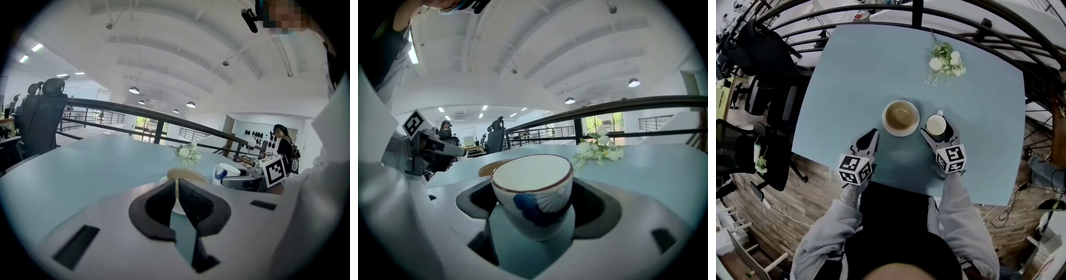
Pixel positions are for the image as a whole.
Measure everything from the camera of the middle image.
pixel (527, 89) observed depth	12.7 feet
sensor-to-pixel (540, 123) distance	3.0 feet
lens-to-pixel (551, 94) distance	16.7 feet
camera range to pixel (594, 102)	15.8 feet
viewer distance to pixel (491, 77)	8.6 feet
